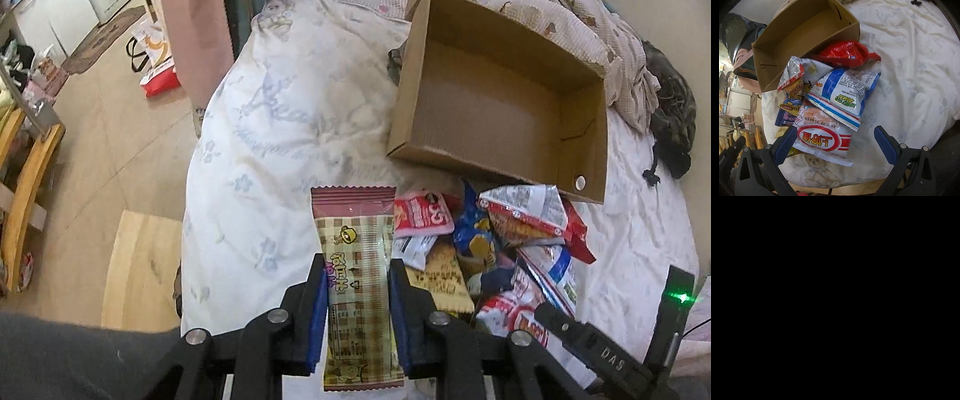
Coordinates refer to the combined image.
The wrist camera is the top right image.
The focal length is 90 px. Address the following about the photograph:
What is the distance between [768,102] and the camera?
316mm

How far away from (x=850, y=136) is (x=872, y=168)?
87mm

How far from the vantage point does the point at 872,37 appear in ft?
0.567

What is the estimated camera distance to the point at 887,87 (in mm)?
147

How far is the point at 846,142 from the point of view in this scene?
4.57 inches

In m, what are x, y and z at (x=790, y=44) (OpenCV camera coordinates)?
(-0.157, -0.192, 0.249)

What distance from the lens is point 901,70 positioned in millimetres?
135

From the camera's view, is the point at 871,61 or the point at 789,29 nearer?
the point at 871,61

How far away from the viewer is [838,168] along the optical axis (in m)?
0.149

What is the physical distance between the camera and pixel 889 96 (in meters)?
0.142

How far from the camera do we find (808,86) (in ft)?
0.510

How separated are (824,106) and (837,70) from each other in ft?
0.187

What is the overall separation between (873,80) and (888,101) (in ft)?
0.150

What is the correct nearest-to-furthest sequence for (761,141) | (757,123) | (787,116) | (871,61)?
(787,116), (871,61), (761,141), (757,123)

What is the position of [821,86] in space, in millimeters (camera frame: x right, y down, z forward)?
(-21, -20, 135)

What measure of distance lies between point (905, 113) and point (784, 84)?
21.2cm

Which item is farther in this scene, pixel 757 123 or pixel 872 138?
pixel 757 123
